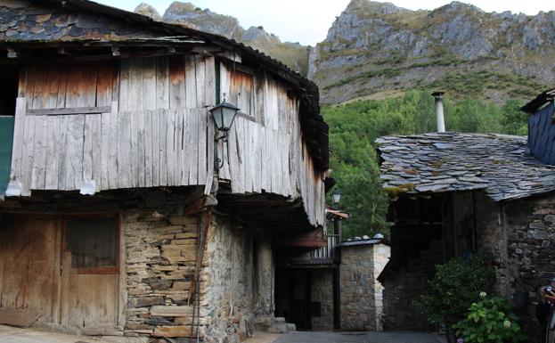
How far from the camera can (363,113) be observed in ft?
152

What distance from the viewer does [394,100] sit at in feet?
150

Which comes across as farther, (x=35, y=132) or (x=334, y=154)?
(x=334, y=154)

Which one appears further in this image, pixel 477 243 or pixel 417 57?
pixel 417 57

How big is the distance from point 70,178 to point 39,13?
3.25 meters

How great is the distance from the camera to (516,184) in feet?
24.8

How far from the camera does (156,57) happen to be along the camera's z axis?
338 inches

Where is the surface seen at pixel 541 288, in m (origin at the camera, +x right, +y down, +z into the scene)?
(3.07, 1.36, 6.70)

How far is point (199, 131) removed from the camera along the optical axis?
8.13 metres

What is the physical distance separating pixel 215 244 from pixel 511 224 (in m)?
4.37

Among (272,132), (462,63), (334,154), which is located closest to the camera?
(272,132)

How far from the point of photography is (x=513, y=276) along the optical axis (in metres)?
7.32

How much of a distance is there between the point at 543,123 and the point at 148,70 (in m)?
6.26

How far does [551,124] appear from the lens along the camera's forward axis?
8.73 m

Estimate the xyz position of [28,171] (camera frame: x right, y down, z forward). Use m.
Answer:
(-3.60, 0.00, 8.30)

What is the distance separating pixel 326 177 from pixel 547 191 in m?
9.84

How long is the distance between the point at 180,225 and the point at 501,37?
68886mm

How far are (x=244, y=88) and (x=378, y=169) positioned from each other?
871 inches

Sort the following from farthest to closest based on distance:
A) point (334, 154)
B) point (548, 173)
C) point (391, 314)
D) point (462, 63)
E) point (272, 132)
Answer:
point (462, 63)
point (334, 154)
point (391, 314)
point (272, 132)
point (548, 173)

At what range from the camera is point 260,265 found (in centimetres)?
1434

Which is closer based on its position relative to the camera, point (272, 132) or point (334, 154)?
point (272, 132)

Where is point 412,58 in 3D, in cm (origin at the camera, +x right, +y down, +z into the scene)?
(1749, -1461, 7425)

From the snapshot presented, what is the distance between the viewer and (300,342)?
1102 cm
